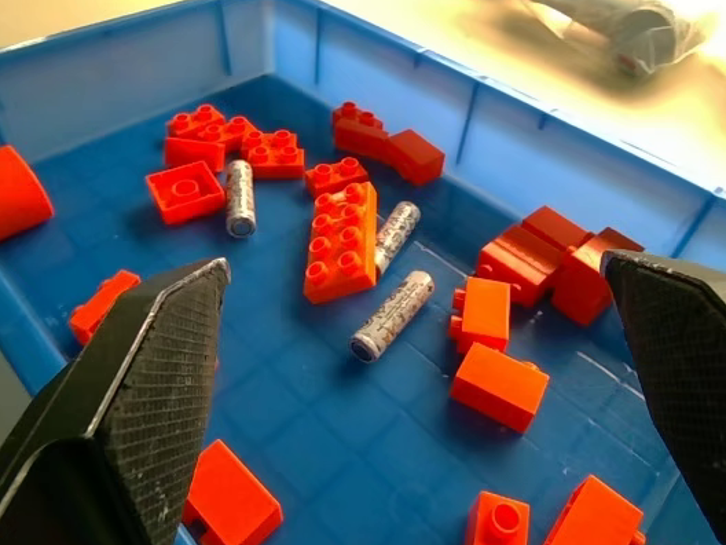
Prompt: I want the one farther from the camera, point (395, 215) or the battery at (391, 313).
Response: point (395, 215)

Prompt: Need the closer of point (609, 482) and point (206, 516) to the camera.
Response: point (206, 516)

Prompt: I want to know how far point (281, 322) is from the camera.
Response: approx. 22.4 cm

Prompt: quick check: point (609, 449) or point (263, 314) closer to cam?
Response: point (609, 449)

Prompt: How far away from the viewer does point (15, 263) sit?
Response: approx. 23.4 cm

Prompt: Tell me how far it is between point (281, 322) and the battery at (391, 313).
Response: approx. 4.5 cm

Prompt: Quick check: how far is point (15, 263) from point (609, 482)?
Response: approx. 25.0 cm

